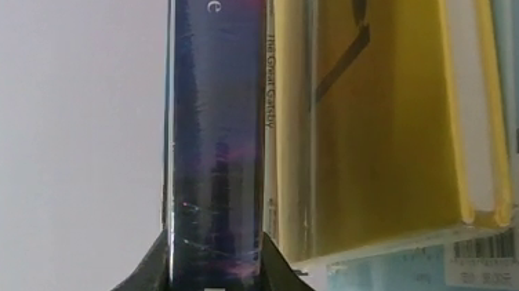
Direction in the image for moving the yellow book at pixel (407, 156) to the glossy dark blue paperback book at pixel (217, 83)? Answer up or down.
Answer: up
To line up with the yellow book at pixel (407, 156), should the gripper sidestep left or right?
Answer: right
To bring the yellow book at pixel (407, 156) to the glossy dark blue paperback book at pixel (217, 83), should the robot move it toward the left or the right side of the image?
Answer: left
